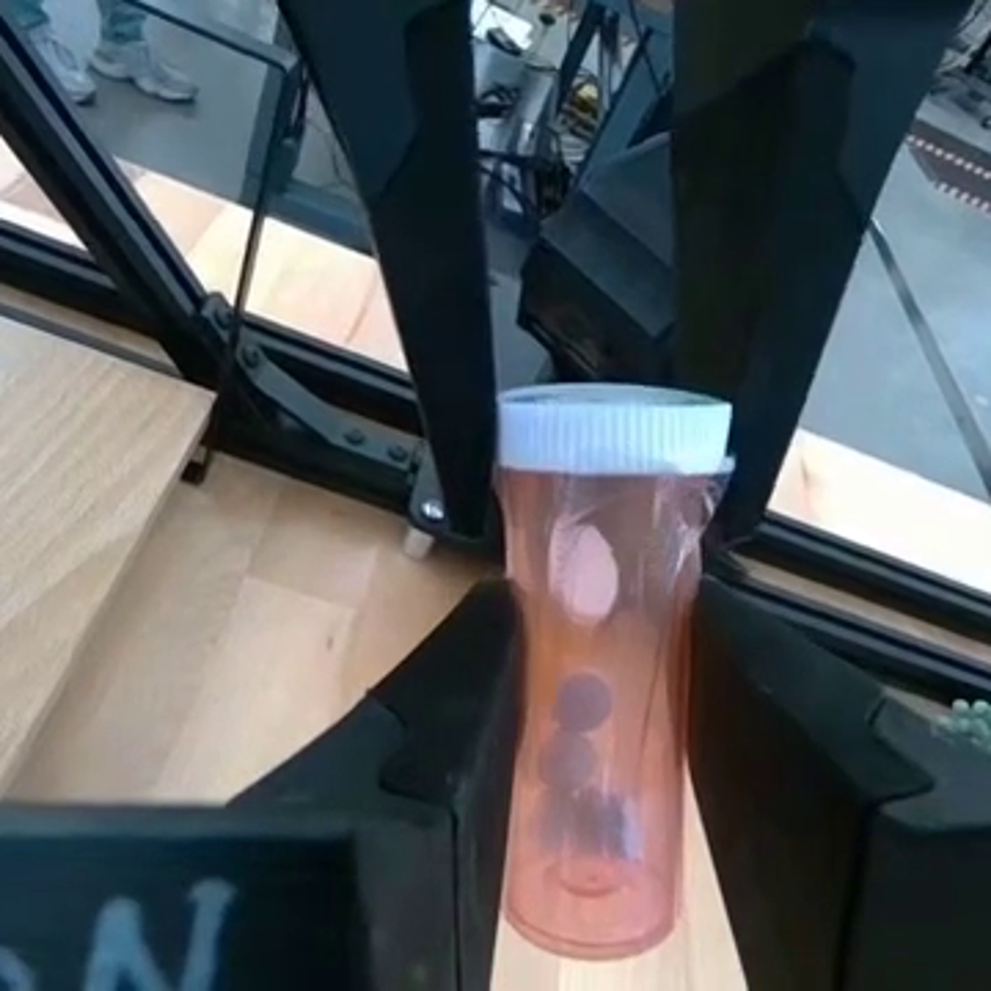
From the camera's perspective on the wrist, up or down to point at the labelled bottle @ column 612, row 450?
up
